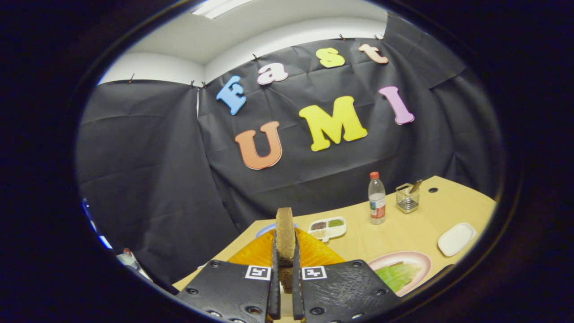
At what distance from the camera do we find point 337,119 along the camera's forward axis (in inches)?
30.97

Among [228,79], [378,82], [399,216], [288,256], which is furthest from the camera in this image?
[228,79]

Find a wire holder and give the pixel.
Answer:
(407, 198)

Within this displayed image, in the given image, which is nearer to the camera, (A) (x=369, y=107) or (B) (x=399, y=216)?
(B) (x=399, y=216)

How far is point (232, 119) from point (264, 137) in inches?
12.11

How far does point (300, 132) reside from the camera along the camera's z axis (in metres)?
0.838

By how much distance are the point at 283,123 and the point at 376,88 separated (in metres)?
0.689

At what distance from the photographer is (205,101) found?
0.898 metres

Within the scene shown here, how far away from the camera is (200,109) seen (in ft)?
2.895

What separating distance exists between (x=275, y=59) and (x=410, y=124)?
3.623ft

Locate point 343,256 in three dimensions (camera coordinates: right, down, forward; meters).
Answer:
(0.157, 0.317, 0.322)

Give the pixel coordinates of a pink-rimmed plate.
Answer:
(415, 258)

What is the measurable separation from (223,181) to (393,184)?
1.114m

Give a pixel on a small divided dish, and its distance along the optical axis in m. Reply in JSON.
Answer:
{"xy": [328, 227], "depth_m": 0.528}

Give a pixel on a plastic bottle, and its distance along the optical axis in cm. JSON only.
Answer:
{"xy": [376, 198], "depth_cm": 41.8}

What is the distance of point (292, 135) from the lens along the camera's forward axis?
0.849 meters

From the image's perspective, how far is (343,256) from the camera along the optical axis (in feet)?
1.059

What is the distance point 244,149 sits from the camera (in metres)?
0.901

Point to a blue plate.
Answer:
[264, 229]

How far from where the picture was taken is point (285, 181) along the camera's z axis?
0.864 meters

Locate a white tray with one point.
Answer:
(456, 238)

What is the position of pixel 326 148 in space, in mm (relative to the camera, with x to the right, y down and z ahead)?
(205, -104, 816)

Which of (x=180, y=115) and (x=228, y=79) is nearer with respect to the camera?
(x=180, y=115)
